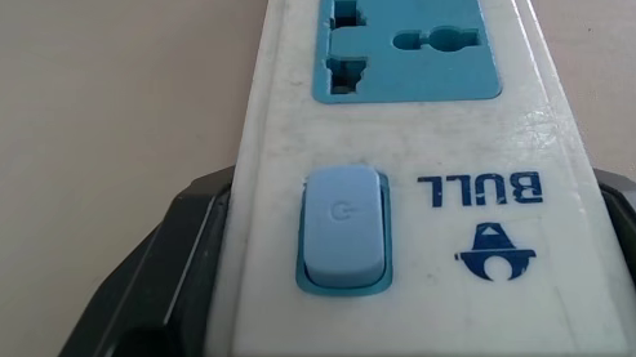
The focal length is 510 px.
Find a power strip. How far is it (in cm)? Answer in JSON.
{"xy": [423, 270], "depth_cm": 6.6}
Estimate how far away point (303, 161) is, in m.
0.079
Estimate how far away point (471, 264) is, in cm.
6.6
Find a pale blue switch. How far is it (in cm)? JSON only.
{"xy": [343, 226], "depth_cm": 6.8}
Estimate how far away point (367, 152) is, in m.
0.079
